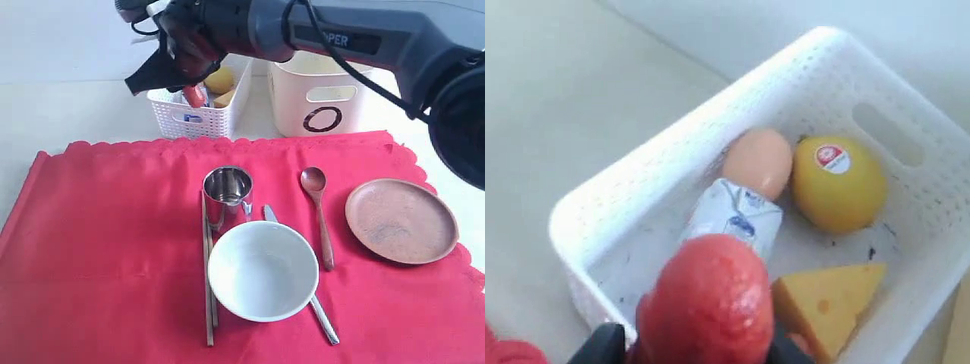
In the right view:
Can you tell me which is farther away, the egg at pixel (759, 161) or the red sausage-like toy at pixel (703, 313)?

The egg.

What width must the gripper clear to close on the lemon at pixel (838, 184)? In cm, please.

5.7 cm.

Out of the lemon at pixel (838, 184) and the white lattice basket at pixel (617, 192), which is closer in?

The white lattice basket.

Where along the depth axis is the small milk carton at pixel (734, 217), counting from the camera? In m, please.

0.264 m.

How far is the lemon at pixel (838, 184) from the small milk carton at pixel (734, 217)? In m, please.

0.075 m.

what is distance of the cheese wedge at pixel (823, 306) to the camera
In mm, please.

270 mm.

